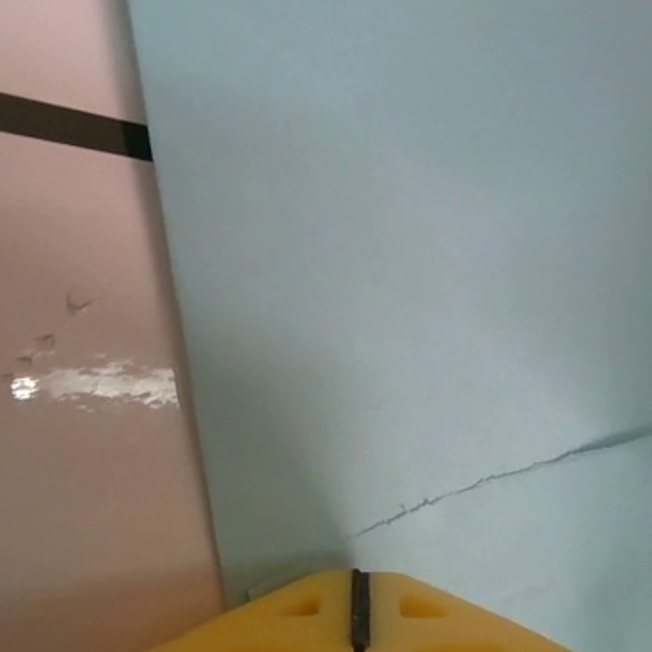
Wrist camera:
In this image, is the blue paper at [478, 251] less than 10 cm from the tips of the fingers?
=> Yep
